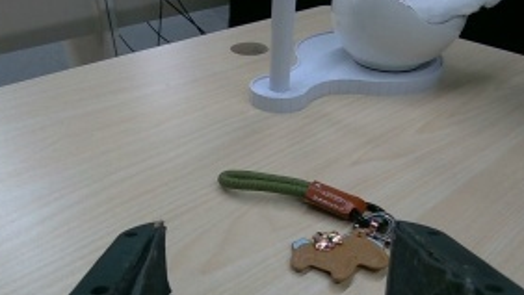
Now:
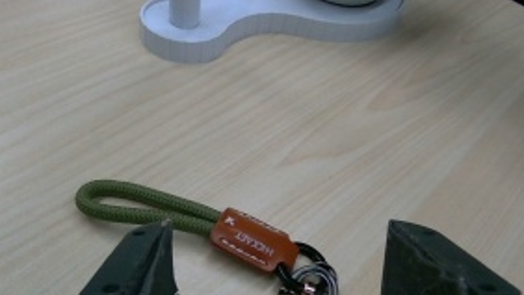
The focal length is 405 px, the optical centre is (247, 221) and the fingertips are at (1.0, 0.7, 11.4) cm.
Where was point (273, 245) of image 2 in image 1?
[349, 199]
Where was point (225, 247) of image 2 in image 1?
[316, 200]
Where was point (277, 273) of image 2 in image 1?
[352, 217]
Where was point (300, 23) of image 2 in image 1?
[361, 84]
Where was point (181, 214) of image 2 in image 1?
[285, 184]
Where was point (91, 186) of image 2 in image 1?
[228, 172]
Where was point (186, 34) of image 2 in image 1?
[281, 94]
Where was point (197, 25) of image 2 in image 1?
[288, 89]
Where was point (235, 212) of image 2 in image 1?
[320, 183]
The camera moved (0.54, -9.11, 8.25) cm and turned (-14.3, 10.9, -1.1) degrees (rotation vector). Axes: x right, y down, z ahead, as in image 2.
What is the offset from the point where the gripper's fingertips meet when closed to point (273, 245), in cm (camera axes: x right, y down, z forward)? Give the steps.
Match in image 1: (349, 199)
Lens distortion: small
Without the rotation = (349, 199) rotated by (14.3, -10.9, 1.1) degrees = (274, 97)
Disparity in y = 97 - 245 = -148 px
Pixels from centre = 97 - 221 = -124 px
Depth = (focal length * move down - pixels from centre * move ahead) / disparity = (405 * (-9.11) - (-124) * 8.25) / (-148) = (-3689.55 - (-1023)) / (-148) = -2666.55 / (-148) = 18.0 cm
Right of the camera = (x - centre x) * depth / focal length = (273 - 247) * 18.0 / 405 = 1.2 cm
Down from the camera = (y - centre y) * depth / focal length = (245 - 221) * 18.0 / 405 = 1.1 cm
Offset = (right, down, depth) - fingertips = (1.2, 1.1, 18.0) - (1.0, 0.7, 11.4) = (0.2, 0.4, 6.6) cm
Between the fingers? no
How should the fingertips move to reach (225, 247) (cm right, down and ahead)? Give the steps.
Match in image 1: (316, 200)
Lens distortion: small
Without the rotation = (316, 200) rotated by (14.3, -10.9, 1.1) degrees = (241, 97)
Disparity in y = 97 - 247 = -150 px
Pixels from centre = 97 - 221 = -124 px
Depth = (focal length * move down - pixels from centre * move ahead) / disparity = (405 * (-9.11) - (-124) * 8.25) / (-150) = (-3689.55 - (-1023)) / (-150) = -2666.55 / (-150) = 17.8 cm
Right of the camera = (x - centre x) * depth / focal length = (225 - 247) * 17.8 / 405 = -1.0 cm
Down from the camera = (y - centre y) * depth / focal length = (247 - 221) * 17.8 / 405 = 1.1 cm
Offset = (right, down, depth) - fingertips = (-1.0, 1.1, 17.8) - (1.0, 0.7, 11.4) = (-2.0, 0.4, 6.4) cm
Between the fingers? no
